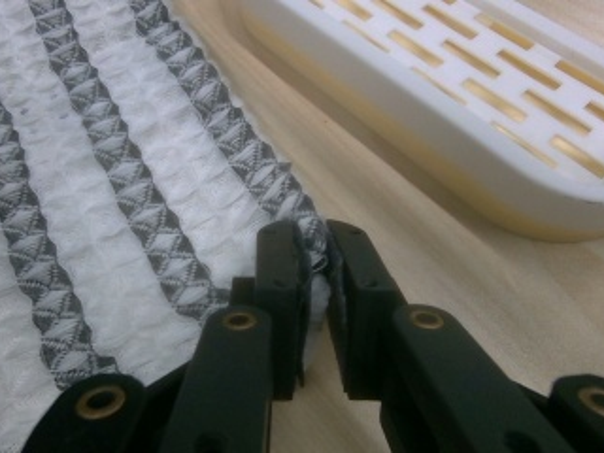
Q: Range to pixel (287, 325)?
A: 7.4 cm
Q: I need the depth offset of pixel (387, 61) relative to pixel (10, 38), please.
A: -2.7 cm
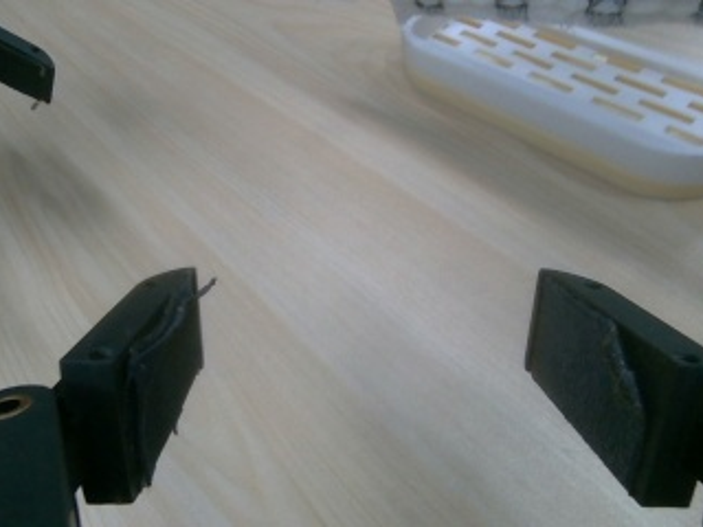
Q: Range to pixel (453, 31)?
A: 25.7 cm
